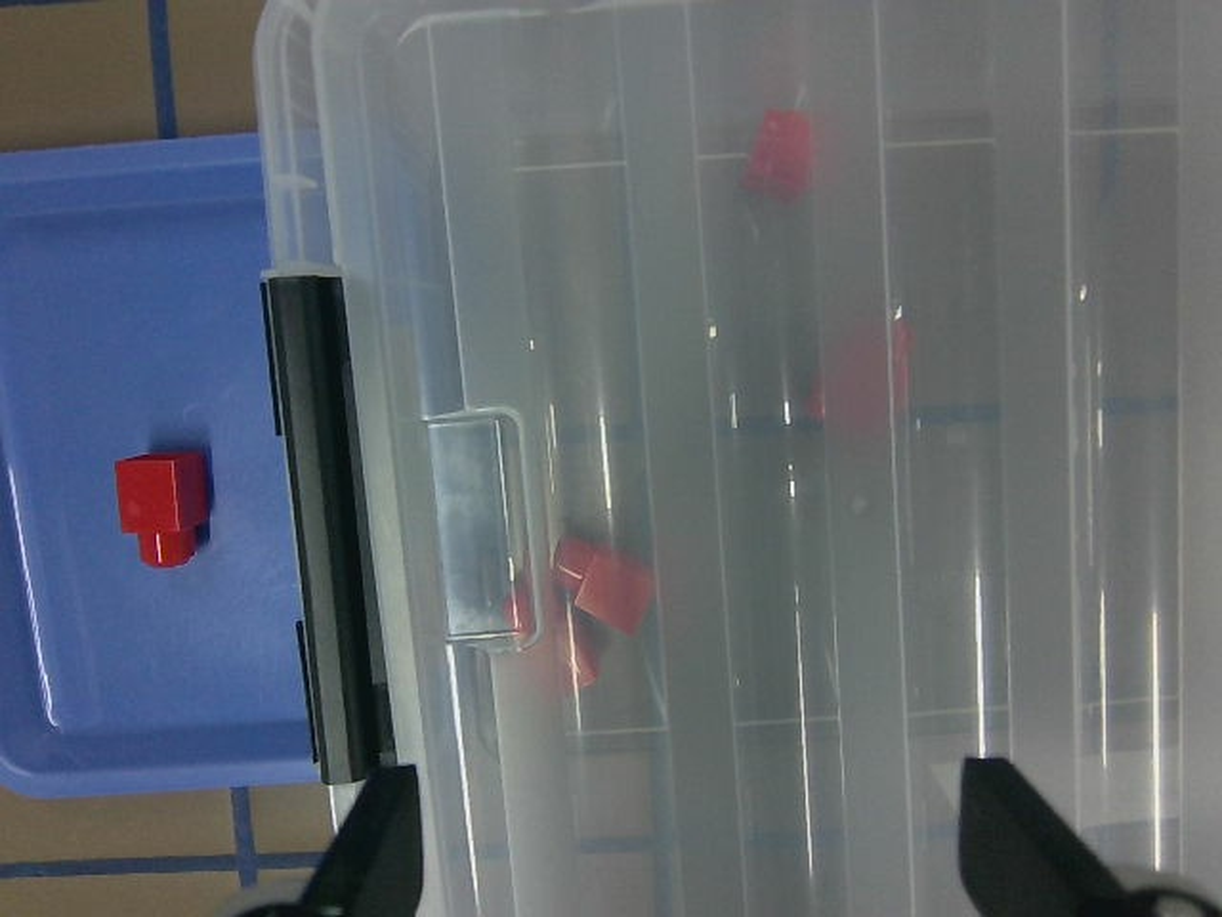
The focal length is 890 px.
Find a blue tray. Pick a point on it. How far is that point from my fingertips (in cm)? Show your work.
Where the fingertips would meet: pixel (684, 779), depth ≈ 16.0 cm
Blue tray: pixel (149, 679), depth ≈ 48.6 cm
Forward = object depth - fingertip depth = 48.6 - 16.0 = 32.6 cm
Right of the fingertips ≈ -26.9 cm
Down from the fingertips ≈ 6.2 cm
Straight-line distance = √(forward² + right² + down²) = √(32.6² + (-26.9)² + 6.2²) = 42.7 cm
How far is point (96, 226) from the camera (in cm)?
45.5
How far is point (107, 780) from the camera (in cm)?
47.2
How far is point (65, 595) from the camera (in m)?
0.480
